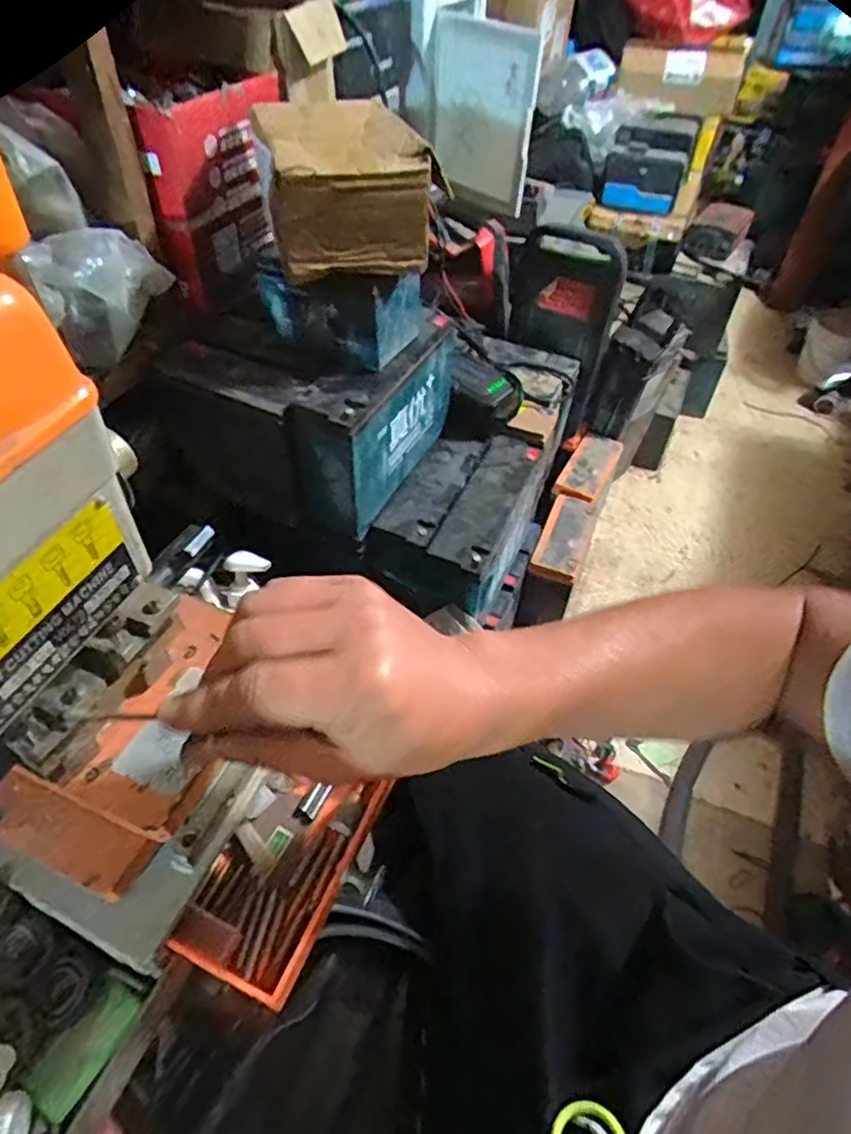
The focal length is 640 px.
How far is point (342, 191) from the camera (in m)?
0.59
